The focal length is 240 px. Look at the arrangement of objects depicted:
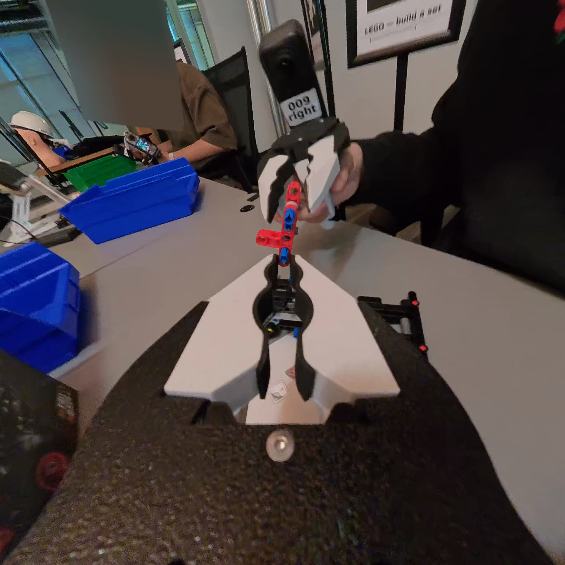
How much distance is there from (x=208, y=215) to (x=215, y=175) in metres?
0.615

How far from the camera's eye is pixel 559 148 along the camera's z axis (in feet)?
0.611

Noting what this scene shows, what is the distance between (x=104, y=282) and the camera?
0.442 metres

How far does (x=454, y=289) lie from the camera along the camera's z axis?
24.7 centimetres

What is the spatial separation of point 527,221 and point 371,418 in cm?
27.2

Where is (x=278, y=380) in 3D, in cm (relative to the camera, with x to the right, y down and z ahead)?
(-0.4, 9.1, 21.9)

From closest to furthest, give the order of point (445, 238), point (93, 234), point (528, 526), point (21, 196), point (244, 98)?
point (528, 526) → point (445, 238) → point (93, 234) → point (21, 196) → point (244, 98)

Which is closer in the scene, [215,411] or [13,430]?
[215,411]

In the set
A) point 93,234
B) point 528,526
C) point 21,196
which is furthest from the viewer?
point 21,196

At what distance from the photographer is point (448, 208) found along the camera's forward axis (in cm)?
40.4

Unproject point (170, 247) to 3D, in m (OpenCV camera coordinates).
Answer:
(-0.230, -0.072, 0.488)

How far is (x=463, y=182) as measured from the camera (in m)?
0.257

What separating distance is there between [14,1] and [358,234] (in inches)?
290.92

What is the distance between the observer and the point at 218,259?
15.98 inches

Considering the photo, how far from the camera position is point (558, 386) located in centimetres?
16.6

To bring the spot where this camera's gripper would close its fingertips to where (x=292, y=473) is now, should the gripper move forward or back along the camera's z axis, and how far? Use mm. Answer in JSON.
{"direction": "back", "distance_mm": 107}

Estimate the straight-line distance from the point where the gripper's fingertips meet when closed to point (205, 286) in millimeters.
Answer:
237

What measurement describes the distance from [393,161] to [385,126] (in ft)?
8.982

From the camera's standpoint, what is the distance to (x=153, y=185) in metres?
0.544

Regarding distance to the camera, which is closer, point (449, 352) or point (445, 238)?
point (449, 352)

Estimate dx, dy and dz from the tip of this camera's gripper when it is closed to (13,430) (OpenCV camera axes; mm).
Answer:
(-197, 123, 21)

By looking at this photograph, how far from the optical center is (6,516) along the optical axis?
13.8 cm

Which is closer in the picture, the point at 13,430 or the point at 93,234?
the point at 13,430

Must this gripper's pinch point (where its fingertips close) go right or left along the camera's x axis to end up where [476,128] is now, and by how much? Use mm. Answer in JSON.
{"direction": "right", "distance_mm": 189}

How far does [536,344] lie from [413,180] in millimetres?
232

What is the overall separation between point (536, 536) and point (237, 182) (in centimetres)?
122.1

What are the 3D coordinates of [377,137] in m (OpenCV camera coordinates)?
(0.126, -0.192, 0.313)
